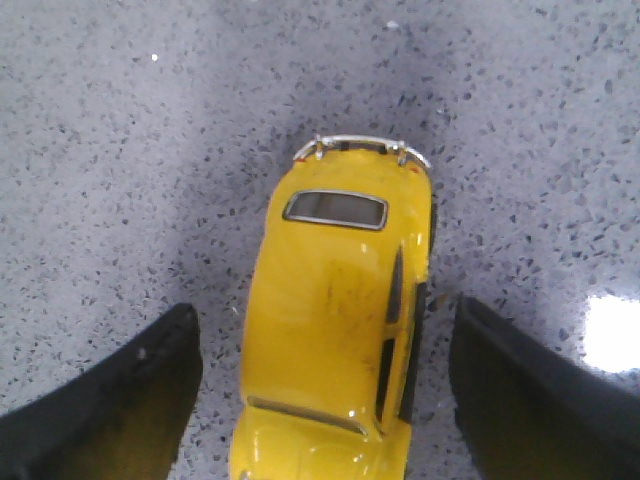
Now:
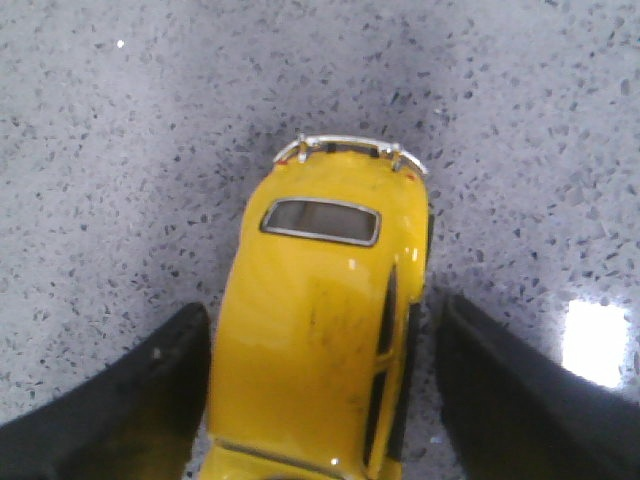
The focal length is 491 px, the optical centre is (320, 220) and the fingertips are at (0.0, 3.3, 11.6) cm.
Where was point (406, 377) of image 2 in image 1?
[414, 347]
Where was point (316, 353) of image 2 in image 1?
[332, 320]
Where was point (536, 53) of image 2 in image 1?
[528, 57]
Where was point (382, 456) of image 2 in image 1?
[393, 415]
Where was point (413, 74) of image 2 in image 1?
[417, 78]
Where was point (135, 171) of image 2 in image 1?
[170, 171]
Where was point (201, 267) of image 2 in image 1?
[230, 255]
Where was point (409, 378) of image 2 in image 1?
[417, 349]
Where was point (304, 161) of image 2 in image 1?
[320, 158]
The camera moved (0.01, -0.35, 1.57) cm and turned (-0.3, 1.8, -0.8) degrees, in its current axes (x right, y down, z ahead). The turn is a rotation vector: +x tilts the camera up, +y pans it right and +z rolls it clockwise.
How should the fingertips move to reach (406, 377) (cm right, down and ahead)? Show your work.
Match in image 1: (414, 347)
Lens distortion: small
Corrected for the turn = (414, 347) rotated by (0.3, -1.8, 0.8) degrees = (396, 345)
Disparity in y = 345 - 377 = -32 px
Pixels from centre = 345 - 220 = 125 px
Depth = (focal length × move down - pixels from centre × move ahead) / disparity = (491 × (-0.35) - 125 × 1.57) / (-32) = (-171.85 - 196.25) / (-32) = -368.1 / (-32) = 11.5 cm
Right of the camera = (x - centre x) × depth / focal length = (406 - 320) × 11.5 / 491 = 2.0 cm
Down from the camera = (y - centre y) × depth / focal length = (377 - 220) × 11.5 / 491 = 3.7 cm
From the fingertips = (right, down, depth) - fingertips = (2.0, 3.7, 11.5) - (0.0, 3.3, 11.6) = (2.0, 0.4, -0.1) cm
Between the fingers? maybe
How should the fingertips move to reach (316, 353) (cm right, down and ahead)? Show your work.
Match in image 1: (332, 320)
Lens distortion: small
Corrected for the turn = (332, 320) rotated by (0.3, -1.8, 0.8) degrees = (315, 317)
Disparity in y = 317 - 353 = -36 px
Pixels from centre = 317 - 220 = 97 px
Depth = (focal length × move down - pixels from centre × move ahead) / disparity = (491 × (-0.35) - 97 × 1.57) / (-36) = (-171.85 - 152.29) / (-36) = -324.14 / (-36) = 9.0 cm
Right of the camera = (x - centre x) × depth / focal length = (316 - 320) × 9.0 / 491 = -0.1 cm
Down from the camera = (y - centre y) × depth / focal length = (353 - 220) × 9.0 / 491 = 2.4 cm
From the fingertips = (right, down, depth) - fingertips = (-0.1, 2.4, 9.0) - (0.0, 3.3, 11.6) = (-0.1, -0.9, -2.6) cm
Between the fingers? maybe
